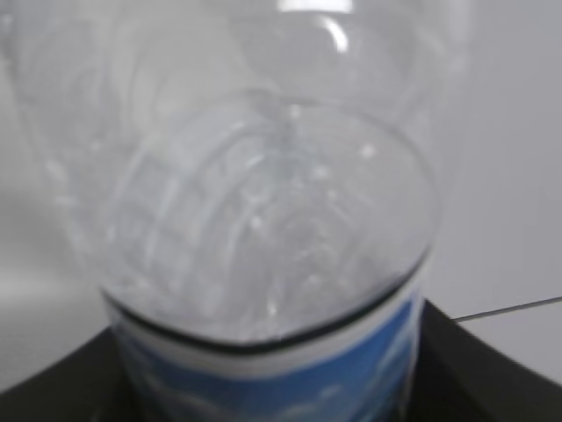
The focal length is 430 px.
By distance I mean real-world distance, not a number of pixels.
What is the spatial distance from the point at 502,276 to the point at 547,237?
4.3cm

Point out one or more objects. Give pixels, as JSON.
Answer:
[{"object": "bottle", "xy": [264, 202]}]

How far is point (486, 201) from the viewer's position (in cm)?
33.7

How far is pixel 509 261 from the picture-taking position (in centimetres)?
33.2

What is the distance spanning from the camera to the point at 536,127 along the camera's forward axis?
0.327m

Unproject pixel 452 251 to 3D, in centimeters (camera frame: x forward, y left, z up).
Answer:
(34.2, -13.4, -4.5)

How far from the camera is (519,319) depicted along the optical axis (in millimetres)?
331

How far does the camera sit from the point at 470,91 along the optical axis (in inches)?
13.06

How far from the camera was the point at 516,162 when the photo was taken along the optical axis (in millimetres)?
331

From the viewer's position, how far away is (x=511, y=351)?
1.092 ft

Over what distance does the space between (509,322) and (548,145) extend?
13.7 centimetres

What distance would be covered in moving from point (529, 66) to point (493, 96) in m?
0.032

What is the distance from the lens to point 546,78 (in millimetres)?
324

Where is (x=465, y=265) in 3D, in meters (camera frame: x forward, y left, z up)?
(0.341, -0.143, -0.055)

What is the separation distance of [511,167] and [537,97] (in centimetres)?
5.5
